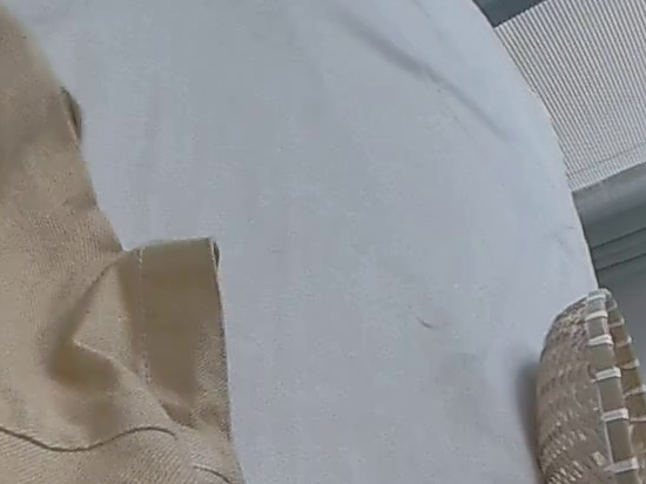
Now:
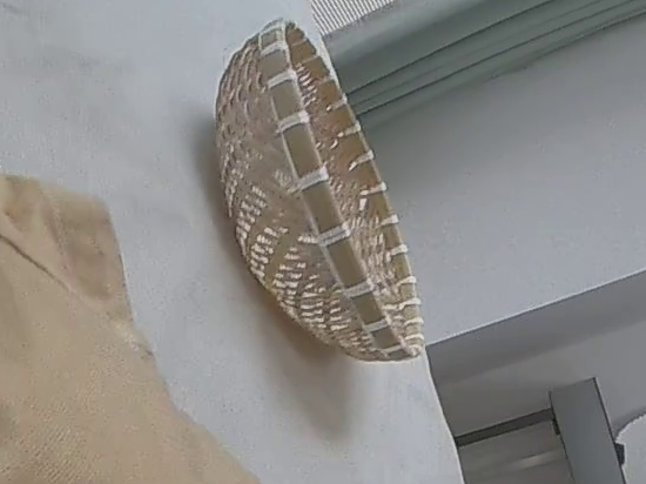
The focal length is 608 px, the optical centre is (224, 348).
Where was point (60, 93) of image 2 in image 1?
[456, 396]
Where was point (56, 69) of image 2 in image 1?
[453, 373]
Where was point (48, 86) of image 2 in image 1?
[450, 392]
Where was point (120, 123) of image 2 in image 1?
[484, 407]
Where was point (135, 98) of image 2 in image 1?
[490, 376]
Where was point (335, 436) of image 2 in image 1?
out of view
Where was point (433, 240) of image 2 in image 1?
out of view
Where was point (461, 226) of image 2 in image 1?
out of view
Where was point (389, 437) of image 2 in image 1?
out of view
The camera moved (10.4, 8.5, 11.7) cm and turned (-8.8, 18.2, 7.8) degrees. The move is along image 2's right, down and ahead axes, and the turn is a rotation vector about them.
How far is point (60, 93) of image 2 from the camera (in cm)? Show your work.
In image 1: (456, 396)
Lens distortion: too large to triangulate
Depth by eye ≈ 28.2 cm
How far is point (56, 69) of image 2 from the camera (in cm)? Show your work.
In image 1: (453, 373)
Lens distortion: too large to triangulate
Depth by eye ≈ 28.5 cm
